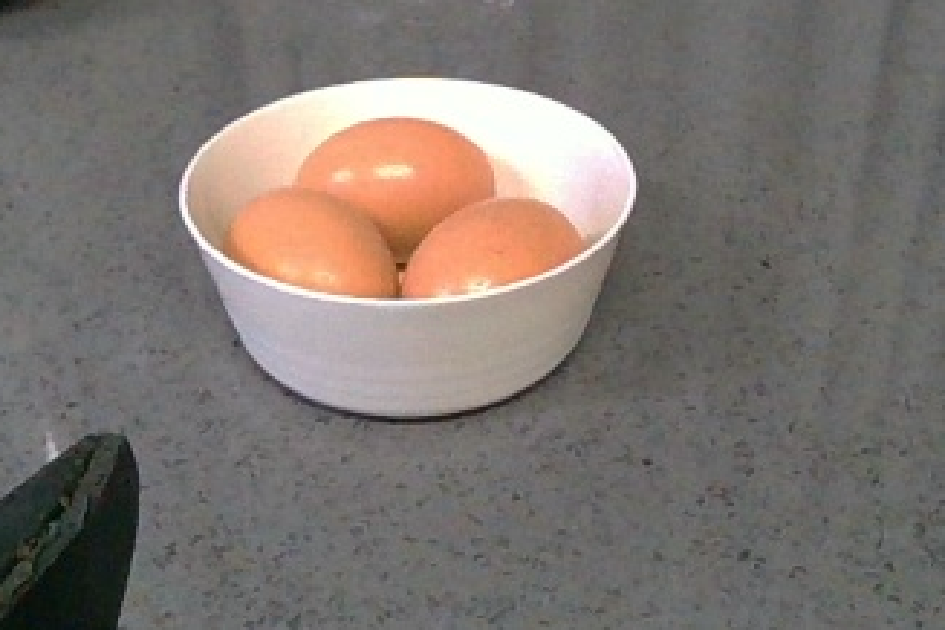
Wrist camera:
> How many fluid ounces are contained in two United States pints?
Two United States pints contain 32 fluid ounces.
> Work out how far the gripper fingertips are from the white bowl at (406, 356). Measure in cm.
Approximately 17.1 cm.
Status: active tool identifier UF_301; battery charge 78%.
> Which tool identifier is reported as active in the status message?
UF_301
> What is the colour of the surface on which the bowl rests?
Speckled grey
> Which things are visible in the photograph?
Eggs, a bowl, a countertop and a gripper finger
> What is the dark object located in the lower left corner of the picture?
A dark gripper finger
